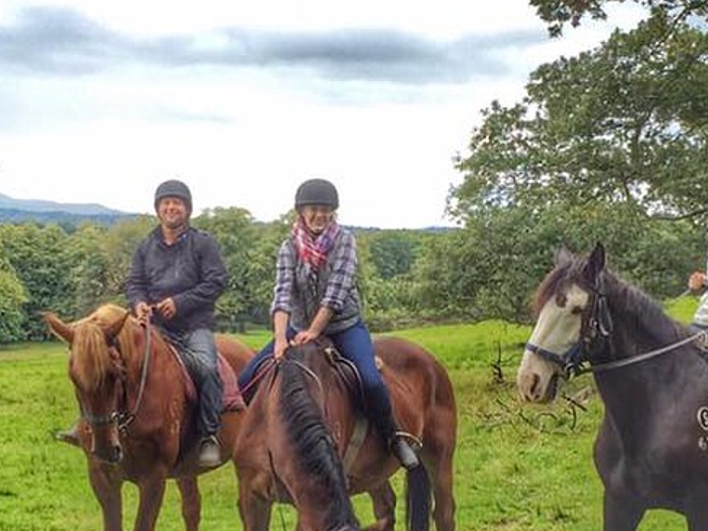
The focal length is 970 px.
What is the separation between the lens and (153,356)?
8768 millimetres

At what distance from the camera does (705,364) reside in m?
7.50

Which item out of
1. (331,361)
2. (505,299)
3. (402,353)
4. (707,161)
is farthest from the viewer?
(505,299)

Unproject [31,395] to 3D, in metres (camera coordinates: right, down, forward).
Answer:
(-8.20, 3.28, 23.76)

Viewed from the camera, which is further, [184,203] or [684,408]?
[184,203]

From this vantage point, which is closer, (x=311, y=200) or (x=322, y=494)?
(x=322, y=494)

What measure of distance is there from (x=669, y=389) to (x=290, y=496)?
111 inches

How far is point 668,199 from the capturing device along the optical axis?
20.5 m

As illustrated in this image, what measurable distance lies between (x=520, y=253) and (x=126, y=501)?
1429 centimetres

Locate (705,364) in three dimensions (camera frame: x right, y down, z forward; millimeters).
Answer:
(2486, 739, 7504)

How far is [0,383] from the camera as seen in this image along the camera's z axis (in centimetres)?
2524

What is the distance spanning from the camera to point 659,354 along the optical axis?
24.4 feet

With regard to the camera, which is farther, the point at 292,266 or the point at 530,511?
the point at 530,511

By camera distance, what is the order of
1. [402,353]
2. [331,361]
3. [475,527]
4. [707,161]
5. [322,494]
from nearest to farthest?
[322,494]
[331,361]
[402,353]
[475,527]
[707,161]

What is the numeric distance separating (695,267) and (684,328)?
1619cm

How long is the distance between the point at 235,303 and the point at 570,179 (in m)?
30.5

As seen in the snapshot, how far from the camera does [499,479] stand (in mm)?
15815

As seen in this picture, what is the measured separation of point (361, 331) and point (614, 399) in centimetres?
215

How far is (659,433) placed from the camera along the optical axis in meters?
7.27

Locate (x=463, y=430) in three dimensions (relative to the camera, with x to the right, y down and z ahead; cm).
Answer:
(214, 331, 1985)

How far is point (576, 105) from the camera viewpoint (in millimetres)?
19682

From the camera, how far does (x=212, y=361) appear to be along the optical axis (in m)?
9.37

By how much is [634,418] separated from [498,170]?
13.9 m
